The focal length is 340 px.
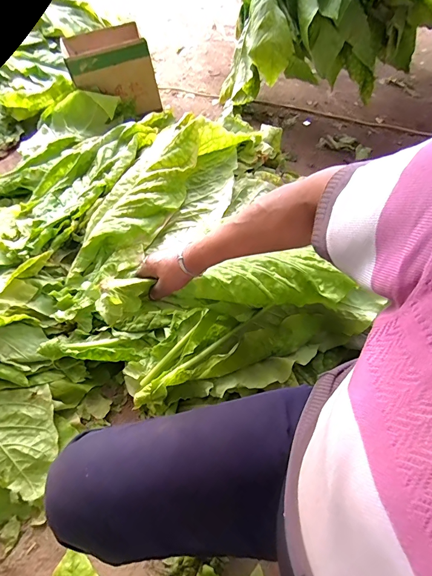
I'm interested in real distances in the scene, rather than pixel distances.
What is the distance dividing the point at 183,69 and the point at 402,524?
2.083m

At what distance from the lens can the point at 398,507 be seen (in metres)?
0.190

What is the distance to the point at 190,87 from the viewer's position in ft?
5.561

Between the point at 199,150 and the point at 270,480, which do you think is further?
the point at 199,150

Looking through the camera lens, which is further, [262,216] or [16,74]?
[16,74]

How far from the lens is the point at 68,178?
109.7 cm

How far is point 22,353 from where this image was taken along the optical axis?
0.834 m

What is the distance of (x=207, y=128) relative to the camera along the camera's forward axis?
0.913m

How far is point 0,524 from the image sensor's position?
2.430 ft

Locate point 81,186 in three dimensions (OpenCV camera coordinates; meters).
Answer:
(-0.422, -0.318, 1.072)

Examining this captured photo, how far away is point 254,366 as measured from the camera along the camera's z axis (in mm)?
719

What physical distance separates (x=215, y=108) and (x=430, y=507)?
1723mm

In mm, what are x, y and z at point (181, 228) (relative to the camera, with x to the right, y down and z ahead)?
(-92, -160, 917)

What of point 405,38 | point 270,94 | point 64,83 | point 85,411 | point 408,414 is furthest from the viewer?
point 270,94

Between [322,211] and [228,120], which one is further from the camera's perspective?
[228,120]

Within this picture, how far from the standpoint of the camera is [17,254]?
913 millimetres

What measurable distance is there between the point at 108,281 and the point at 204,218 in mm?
465

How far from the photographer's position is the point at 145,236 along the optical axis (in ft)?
2.951

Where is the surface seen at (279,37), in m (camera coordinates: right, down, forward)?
(0.187, -0.741, 1.010)

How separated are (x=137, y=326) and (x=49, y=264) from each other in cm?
33.6

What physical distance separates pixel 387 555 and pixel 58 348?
794 millimetres

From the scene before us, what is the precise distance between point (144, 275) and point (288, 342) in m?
0.349

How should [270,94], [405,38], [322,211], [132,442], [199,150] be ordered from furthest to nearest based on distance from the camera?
[270,94] → [405,38] → [199,150] → [132,442] → [322,211]
